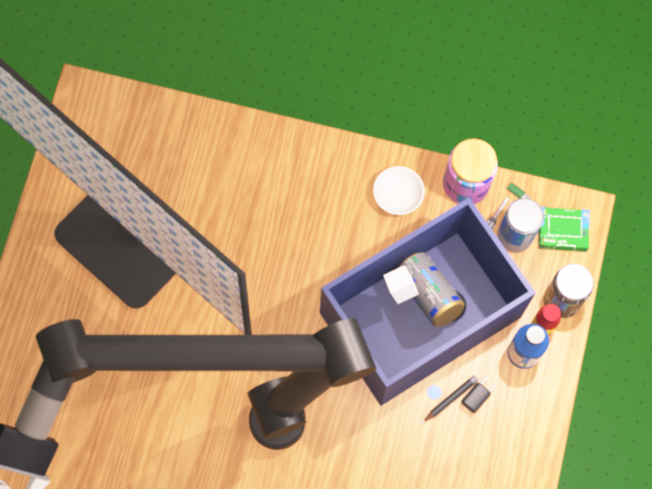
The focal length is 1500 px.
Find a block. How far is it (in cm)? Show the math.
Position in the image: (401, 284)
Edges: (394, 271), (407, 299)
Span in pixels = √((407 - 394)² + (299 - 271)²) = 31 px
Real span ≈ 5.3 cm
Distance = focal length × real span / span in pixels = 1500 × 5.3 / 31 = 256.5 cm
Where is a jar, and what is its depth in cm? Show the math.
Position in the image: (569, 289)
Edges: (556, 306), (585, 268)
Span in pixels = √((585 - 556)² + (306 - 268)²) = 48 px
Real span ≈ 8.3 cm
Distance = focal length × real span / span in pixels = 1500 × 8.3 / 48 = 259.4 cm
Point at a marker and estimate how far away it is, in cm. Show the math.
Position in the image: (451, 398)
Edges: (421, 423), (476, 377)
Span in pixels = √((476 - 421)² + (423 - 377)²) = 72 px
Real span ≈ 12.7 cm
Distance = focal length × real span / span in pixels = 1500 × 12.7 / 72 = 264.6 cm
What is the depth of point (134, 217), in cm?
241.8
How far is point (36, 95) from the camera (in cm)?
223.4
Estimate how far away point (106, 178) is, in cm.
233.3
